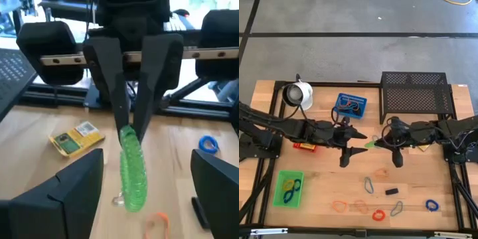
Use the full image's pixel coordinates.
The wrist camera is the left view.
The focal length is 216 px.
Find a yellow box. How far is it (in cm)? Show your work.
Pixel: (76, 139)
Endpoints: (57, 149), (99, 131)
Span in the image = sqrt((99 - 57)^2 + (149 - 131)^2) = 46 px
True span ≈ 10.4 cm
Depth = focal length * true span / span in the image = 216 * 10.4 / 46 = 48.8 cm
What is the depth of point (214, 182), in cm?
8.2
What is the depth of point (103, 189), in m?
0.403
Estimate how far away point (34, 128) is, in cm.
51.7
